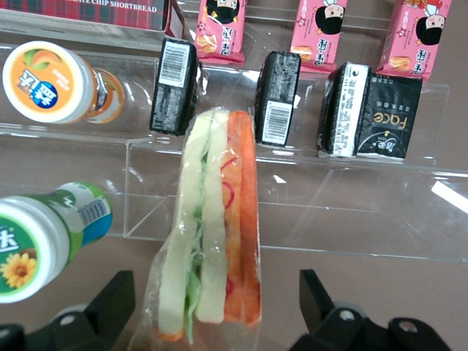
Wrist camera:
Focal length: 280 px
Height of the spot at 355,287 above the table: 0.0 inches
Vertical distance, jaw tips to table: 8.9 inches
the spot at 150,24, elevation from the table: 4.4 inches
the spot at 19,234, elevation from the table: 9.1 inches
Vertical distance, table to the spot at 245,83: 1.2 inches
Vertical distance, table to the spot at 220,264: 9.2 inches
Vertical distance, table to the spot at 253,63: 0.0 inches
